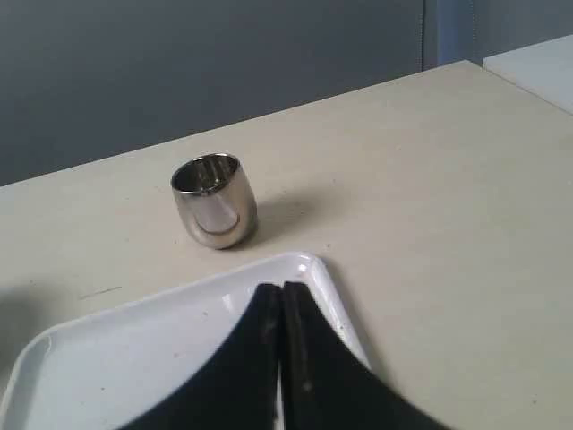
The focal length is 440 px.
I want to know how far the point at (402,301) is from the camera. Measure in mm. 331 mm from the camera.
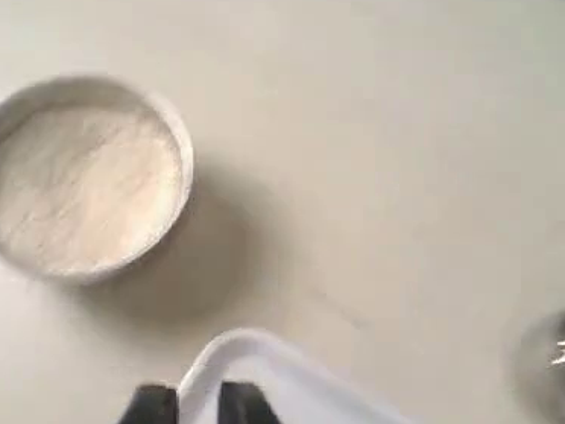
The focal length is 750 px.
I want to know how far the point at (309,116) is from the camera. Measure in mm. 513 mm from the camera.
